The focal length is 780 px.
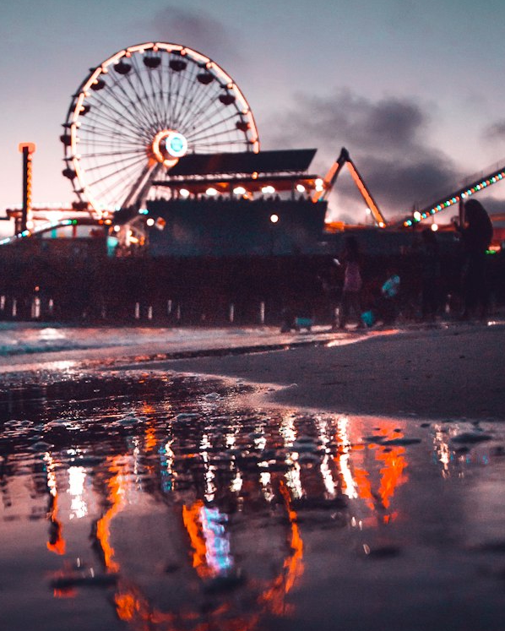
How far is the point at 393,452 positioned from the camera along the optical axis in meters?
2.84

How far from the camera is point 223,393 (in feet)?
16.7

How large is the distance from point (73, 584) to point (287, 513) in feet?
2.25

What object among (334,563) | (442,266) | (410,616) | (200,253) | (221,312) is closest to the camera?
(410,616)

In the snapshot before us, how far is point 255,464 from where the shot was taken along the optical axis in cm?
270

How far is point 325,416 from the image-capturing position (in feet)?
12.6

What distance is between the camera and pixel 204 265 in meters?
41.4

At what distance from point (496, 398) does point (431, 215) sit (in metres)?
54.9

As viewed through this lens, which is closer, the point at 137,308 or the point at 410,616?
the point at 410,616

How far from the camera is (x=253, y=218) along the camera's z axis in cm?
5313

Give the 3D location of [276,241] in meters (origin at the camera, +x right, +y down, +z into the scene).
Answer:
(1.61, -5.05, 52.77)

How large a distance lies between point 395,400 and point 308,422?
83 cm

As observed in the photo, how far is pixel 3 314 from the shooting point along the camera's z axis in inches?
1888

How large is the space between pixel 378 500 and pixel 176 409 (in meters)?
2.35

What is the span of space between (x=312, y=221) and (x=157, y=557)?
52.1 meters

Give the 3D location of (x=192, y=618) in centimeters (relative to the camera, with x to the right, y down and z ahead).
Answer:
(-10, 51, 130)

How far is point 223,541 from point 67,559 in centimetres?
35

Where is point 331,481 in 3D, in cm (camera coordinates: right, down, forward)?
(24, 51, 239)

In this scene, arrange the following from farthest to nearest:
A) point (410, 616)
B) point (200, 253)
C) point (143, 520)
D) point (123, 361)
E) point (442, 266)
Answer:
point (200, 253)
point (442, 266)
point (123, 361)
point (143, 520)
point (410, 616)

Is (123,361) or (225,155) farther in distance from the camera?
(225,155)

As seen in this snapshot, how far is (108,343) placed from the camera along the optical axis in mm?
15251

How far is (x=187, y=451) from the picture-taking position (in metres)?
3.00

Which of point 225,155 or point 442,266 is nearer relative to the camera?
point 442,266
